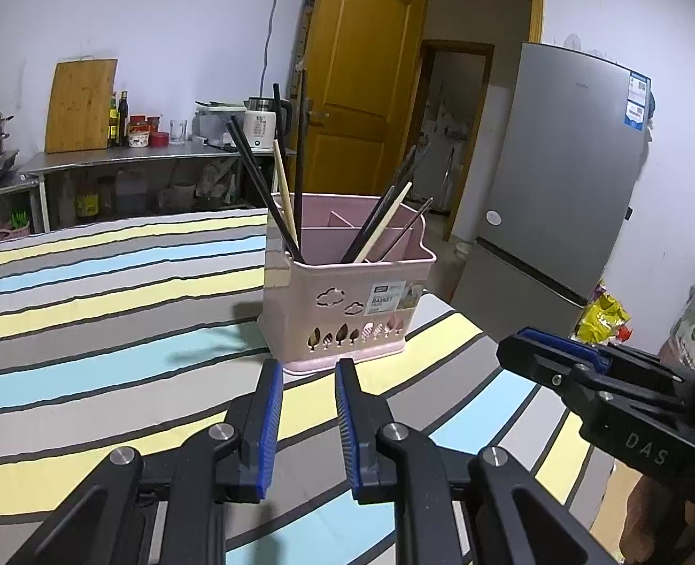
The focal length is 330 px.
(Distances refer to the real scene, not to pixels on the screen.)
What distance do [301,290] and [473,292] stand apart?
1.073m

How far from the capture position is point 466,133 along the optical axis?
3.693 m

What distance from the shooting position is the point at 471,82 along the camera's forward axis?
2.859m

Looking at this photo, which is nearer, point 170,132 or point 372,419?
point 372,419

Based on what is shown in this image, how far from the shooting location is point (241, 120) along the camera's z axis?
1316 mm

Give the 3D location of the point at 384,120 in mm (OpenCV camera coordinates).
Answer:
(241, -962, 1793)

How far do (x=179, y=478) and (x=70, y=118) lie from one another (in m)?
1.619

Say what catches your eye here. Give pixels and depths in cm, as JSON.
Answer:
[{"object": "basket", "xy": [348, 283], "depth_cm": 26.6}]

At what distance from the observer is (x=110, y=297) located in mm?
307

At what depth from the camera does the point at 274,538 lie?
0.499 feet

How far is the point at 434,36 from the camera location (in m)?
2.585

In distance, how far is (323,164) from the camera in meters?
1.648

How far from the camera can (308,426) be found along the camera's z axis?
0.237m

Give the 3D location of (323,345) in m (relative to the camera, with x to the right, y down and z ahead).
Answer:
(-0.021, 0.057, 0.291)

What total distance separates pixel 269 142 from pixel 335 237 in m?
1.171

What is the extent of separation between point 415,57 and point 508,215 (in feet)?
4.430

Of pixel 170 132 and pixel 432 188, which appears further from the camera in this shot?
pixel 432 188

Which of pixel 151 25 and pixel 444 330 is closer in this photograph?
pixel 444 330
